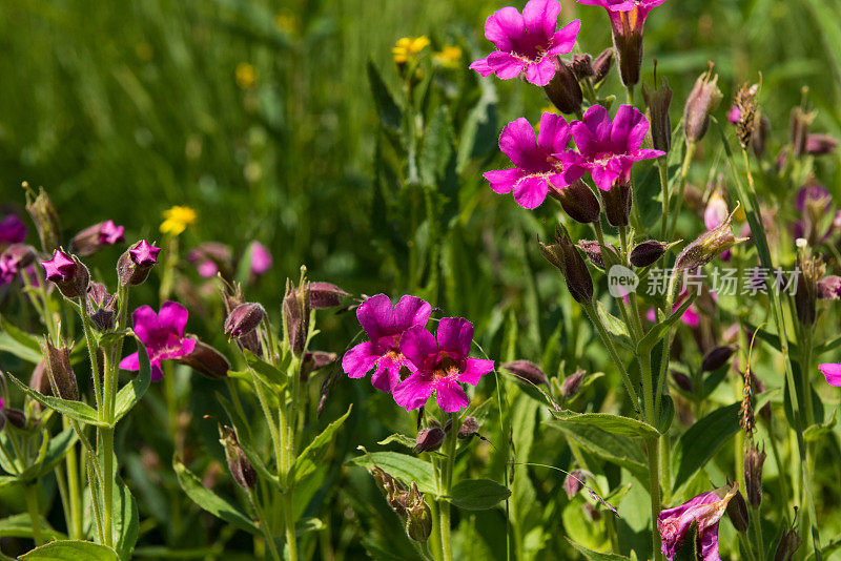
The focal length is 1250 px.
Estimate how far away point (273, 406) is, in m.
0.412
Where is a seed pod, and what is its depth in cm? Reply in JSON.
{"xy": [570, 266], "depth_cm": 36.4}
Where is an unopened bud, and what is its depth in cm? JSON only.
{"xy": [709, 246], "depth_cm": 35.9}
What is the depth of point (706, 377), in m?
0.460
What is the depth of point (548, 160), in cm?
36.8
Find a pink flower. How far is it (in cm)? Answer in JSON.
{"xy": [610, 144], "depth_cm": 35.6}
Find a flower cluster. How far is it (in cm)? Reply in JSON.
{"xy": [414, 354], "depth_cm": 35.6}
